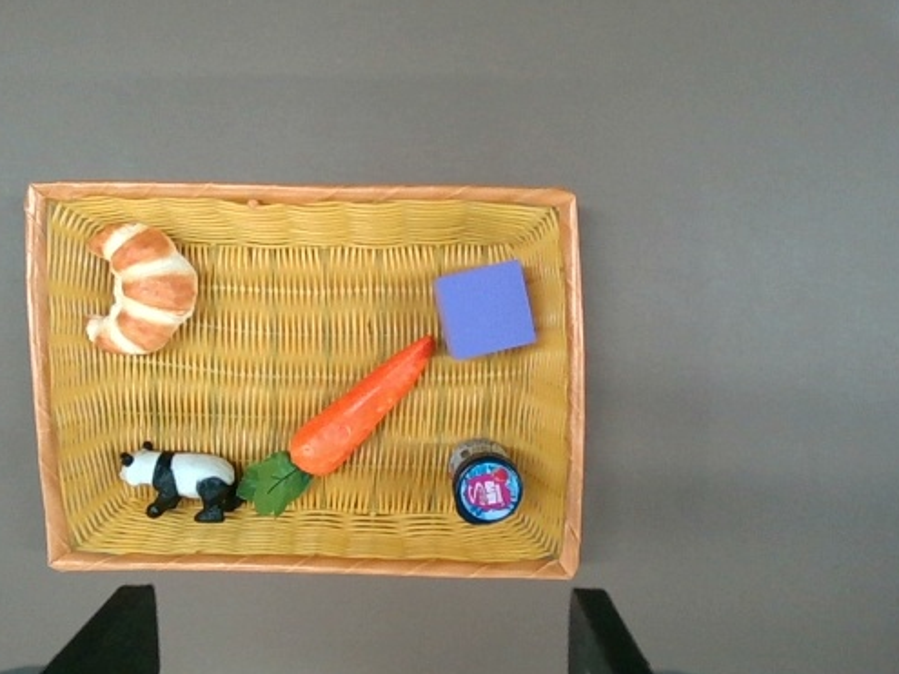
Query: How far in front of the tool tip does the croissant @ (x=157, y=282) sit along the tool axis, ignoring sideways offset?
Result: I'd say 360 mm.
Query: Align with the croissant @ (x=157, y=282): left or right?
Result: Left, that's it.
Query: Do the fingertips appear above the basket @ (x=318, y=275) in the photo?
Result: No.
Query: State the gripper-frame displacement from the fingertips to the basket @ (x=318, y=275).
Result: Move the gripper 61 mm to the left, 98 mm up and 410 mm forward.
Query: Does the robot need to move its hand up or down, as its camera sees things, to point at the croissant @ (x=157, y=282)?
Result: In the picture, up.
